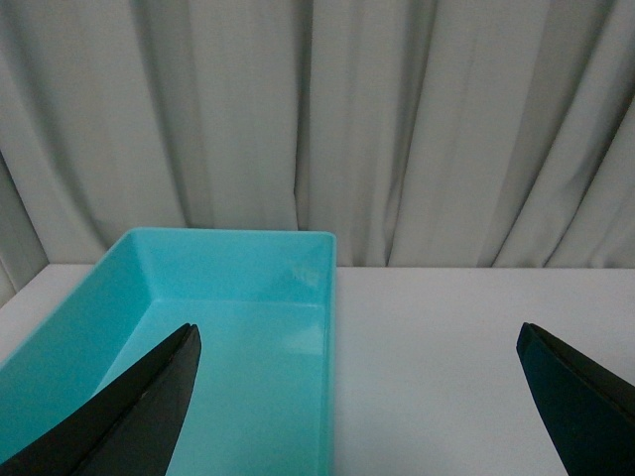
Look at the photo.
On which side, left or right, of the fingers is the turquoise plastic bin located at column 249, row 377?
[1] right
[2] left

2

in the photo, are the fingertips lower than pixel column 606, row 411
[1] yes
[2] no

2

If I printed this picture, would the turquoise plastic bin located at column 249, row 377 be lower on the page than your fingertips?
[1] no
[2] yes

2

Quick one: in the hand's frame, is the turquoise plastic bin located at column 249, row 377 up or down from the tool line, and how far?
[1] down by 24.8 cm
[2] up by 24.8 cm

1

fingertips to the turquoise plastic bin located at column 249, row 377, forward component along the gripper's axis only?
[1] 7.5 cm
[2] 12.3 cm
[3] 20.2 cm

3

